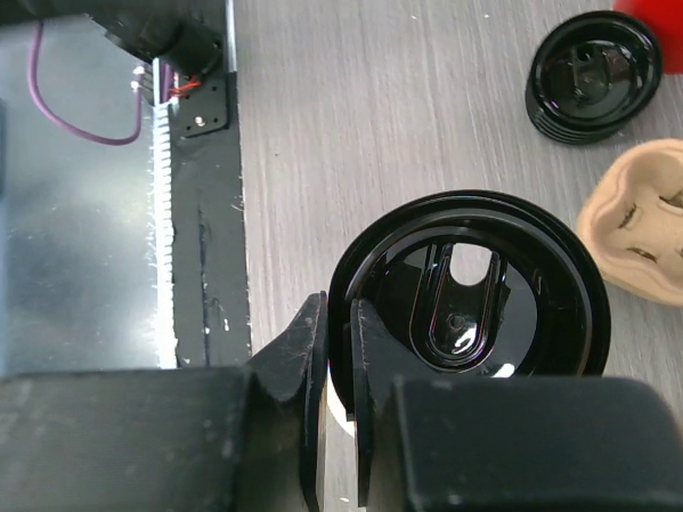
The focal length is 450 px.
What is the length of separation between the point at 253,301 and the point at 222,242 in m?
0.080

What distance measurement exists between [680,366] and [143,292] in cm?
55.4

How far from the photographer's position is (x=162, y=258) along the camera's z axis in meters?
0.547

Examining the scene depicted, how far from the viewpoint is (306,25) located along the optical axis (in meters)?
0.502

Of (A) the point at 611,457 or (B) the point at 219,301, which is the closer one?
(A) the point at 611,457

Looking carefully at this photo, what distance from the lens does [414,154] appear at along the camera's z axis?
440 mm

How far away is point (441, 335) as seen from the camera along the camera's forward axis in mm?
153

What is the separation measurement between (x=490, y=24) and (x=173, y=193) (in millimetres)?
400

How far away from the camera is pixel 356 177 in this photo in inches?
18.17

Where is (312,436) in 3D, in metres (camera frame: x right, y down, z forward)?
(-0.005, 0.034, 0.084)

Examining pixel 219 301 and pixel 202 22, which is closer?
pixel 219 301

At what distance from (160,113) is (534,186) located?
45.8 centimetres

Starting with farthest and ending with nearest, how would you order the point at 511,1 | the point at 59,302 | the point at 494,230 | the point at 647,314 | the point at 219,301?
the point at 59,302
the point at 219,301
the point at 511,1
the point at 647,314
the point at 494,230

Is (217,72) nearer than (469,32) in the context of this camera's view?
No

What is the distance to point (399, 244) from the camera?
144 millimetres

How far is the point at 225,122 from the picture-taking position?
1.722 feet

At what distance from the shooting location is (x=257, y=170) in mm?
509

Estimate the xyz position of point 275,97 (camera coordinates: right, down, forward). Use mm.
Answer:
(-75, -181, 509)

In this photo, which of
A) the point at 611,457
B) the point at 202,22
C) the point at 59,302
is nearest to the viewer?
the point at 611,457

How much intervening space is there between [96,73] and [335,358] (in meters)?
0.663

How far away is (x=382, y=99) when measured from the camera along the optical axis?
458mm

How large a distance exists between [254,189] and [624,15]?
373 mm

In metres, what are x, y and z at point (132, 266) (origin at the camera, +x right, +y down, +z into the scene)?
(-0.262, 0.013, 0.564)
